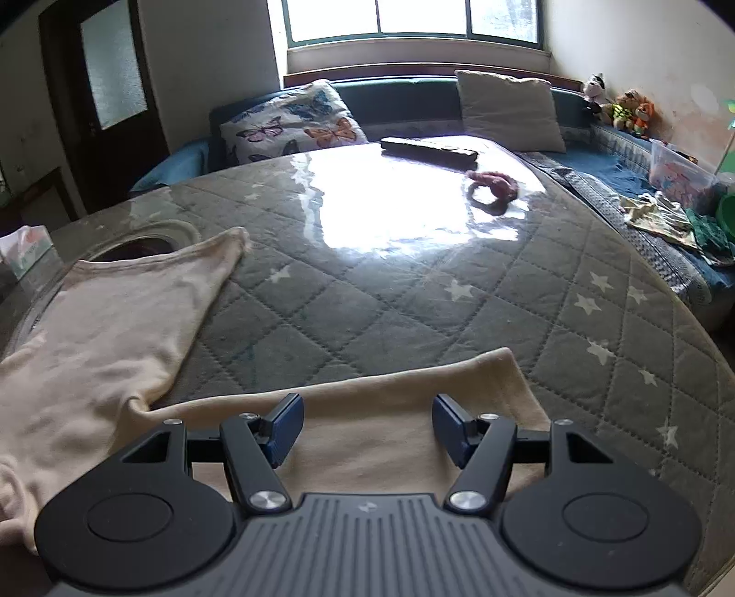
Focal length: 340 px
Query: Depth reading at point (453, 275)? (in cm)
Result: 25.9
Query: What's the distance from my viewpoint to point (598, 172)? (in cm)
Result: 127.6
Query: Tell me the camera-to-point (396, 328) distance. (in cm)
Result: 22.3
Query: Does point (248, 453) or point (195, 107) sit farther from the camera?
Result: point (195, 107)
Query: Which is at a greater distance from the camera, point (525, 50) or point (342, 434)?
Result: point (525, 50)
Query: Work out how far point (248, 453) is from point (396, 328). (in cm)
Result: 16.0
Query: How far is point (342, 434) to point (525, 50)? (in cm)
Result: 306.9
